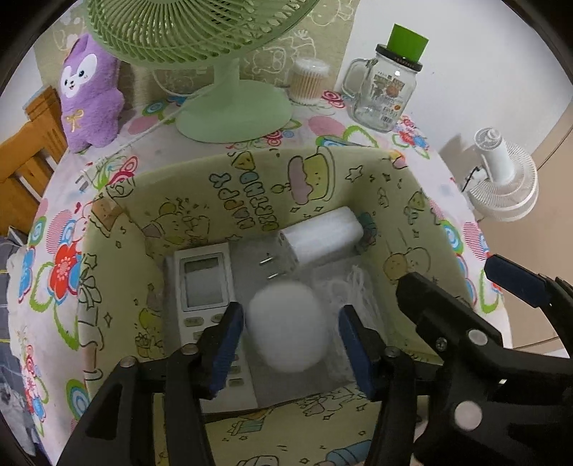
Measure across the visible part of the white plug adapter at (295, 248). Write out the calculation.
Actual span ≈ 8.0 cm
Opposite edges: (260, 261), (361, 225)
Apparent span = sqrt((361 - 260)^2 + (261 - 225)^2) = 107 px
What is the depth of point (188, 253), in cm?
15.3
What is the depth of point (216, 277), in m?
0.149
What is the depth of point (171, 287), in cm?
14.7
